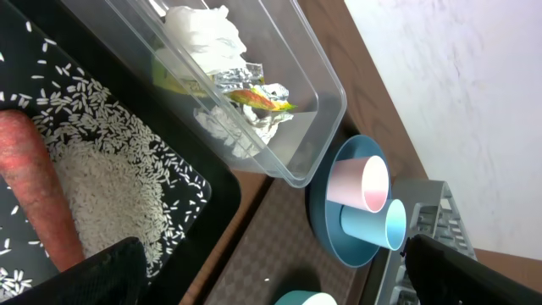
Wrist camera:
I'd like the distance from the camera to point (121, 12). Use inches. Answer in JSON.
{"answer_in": 7.0}
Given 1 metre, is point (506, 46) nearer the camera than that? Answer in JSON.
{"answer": true}
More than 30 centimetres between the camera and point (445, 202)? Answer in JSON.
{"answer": true}
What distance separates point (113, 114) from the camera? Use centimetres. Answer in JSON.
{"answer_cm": 23.2}
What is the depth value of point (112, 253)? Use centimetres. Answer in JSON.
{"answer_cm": 7.9}
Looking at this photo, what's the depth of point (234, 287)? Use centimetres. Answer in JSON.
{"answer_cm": 31.5}
